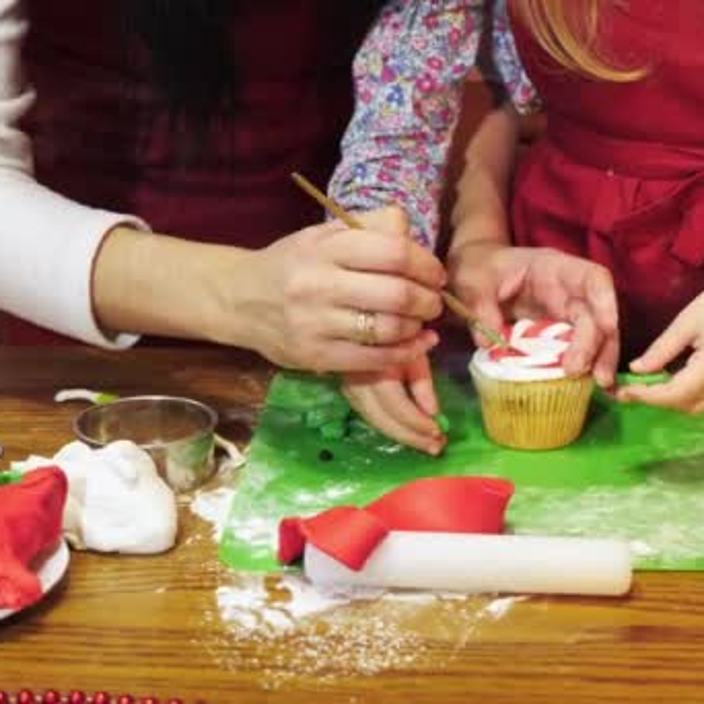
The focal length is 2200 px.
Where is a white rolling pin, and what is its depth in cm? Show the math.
Location: (482, 565)
Opposite edges: (305, 565), (630, 565)
Size in the image = 630 − 305 = 325 px
Physical size ≈ 17.0 cm
Depth = focal length × physical size ÷ size in the image = 2200 × 17.0 ÷ 325 = 115.1 cm
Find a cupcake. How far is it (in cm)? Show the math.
Location: (530, 388)
Opposite edges: (521, 322), (538, 447)
Size in the image = √((538 − 521)² + (447 − 322)²) = 126 px
Physical size ≈ 7.7 cm
Depth = focal length × physical size ÷ size in the image = 2200 × 7.7 ÷ 126 = 134.4 cm
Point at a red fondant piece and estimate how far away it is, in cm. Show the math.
Location: (400, 517)
Opposite edges: (278, 544), (511, 493)
Size in the image = √((511 − 278)² + (544 − 493)²) = 239 px
Physical size ≈ 12.9 cm
Depth = focal length × physical size ÷ size in the image = 2200 × 12.9 ÷ 239 = 118.7 cm
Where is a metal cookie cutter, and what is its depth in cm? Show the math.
Location: (157, 433)
Opposite edges: (85, 410), (213, 451)
Size in the image = √((213 − 85)² + (451 − 410)²) = 134 px
Physical size ≈ 7.9 cm
Depth = focal length × physical size ÷ size in the image = 2200 × 7.9 ÷ 134 = 129.7 cm
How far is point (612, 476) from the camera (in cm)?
129.5
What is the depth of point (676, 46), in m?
1.471
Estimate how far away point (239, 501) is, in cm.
124.3
